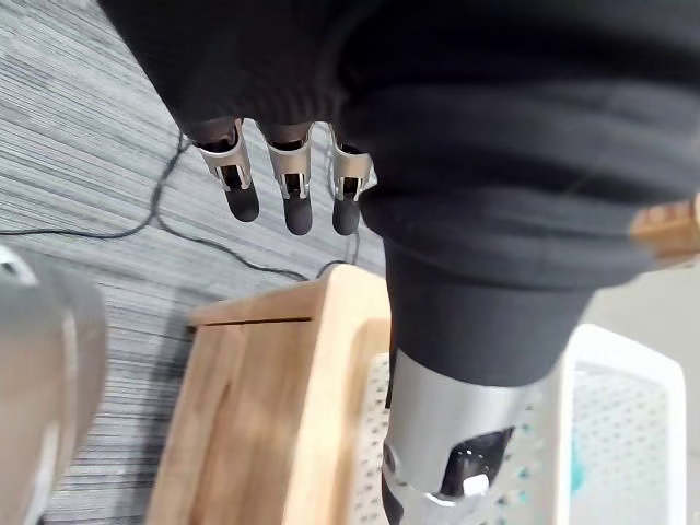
the basket near (623, 436) depth	0.28 meters
depth at point (164, 439)	0.51 meters
greater camera distance (point (411, 377), point (295, 148))	point (295, 148)
camera range to point (167, 117)	0.56 meters
point (170, 350) camera range	0.52 meters
